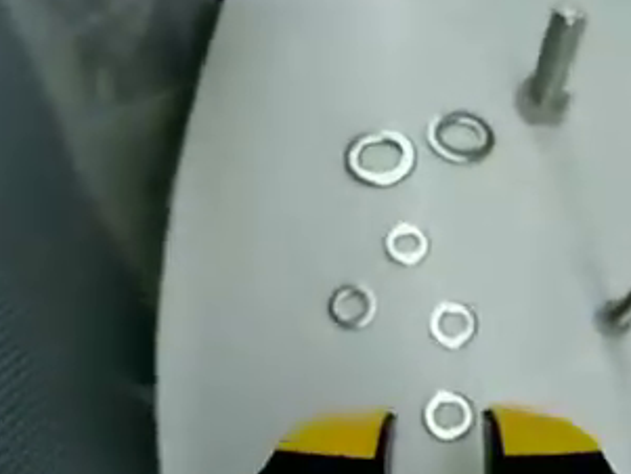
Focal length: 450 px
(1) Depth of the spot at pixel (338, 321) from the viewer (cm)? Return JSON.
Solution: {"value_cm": 17.7}
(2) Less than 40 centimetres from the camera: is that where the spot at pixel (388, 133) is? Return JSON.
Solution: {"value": true}
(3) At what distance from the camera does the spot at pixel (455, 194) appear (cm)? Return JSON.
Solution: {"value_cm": 20.0}
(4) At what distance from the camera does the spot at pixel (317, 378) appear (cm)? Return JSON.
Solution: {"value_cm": 16.6}
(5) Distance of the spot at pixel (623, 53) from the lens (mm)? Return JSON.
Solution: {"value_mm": 244}
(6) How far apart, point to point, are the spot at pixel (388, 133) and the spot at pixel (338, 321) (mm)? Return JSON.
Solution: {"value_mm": 105}
